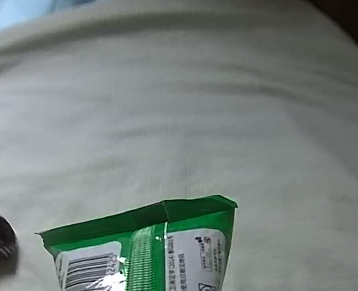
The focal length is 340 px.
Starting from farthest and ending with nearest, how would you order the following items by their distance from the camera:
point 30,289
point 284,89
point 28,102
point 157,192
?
point 28,102 → point 284,89 → point 157,192 → point 30,289

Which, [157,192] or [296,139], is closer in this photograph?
[157,192]

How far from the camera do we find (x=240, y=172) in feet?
0.79

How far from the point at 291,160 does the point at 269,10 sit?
28.6cm

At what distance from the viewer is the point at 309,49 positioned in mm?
380

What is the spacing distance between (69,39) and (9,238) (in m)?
0.33

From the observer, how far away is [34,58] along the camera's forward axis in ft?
1.47

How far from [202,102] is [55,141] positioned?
137 mm

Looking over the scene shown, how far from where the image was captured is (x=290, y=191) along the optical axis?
0.22m

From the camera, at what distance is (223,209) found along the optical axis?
0.11 meters

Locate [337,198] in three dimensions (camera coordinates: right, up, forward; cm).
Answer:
(10.8, -3.0, 21.4)

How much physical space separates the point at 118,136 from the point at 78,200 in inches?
2.84

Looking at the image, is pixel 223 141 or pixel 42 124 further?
pixel 42 124

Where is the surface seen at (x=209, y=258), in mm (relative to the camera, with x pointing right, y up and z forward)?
(9, -33, 96)

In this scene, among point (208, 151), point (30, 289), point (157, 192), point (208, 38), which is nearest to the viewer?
point (30, 289)

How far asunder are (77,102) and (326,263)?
0.901ft

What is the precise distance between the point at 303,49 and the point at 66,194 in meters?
0.31

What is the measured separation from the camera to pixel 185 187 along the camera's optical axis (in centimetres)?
23.5

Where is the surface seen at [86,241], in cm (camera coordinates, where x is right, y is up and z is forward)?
(-3.0, -3.1, 10.7)

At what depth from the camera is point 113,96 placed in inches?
13.41

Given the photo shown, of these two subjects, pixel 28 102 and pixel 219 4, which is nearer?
pixel 28 102

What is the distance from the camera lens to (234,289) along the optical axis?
172 millimetres

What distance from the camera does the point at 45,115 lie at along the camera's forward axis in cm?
33.5
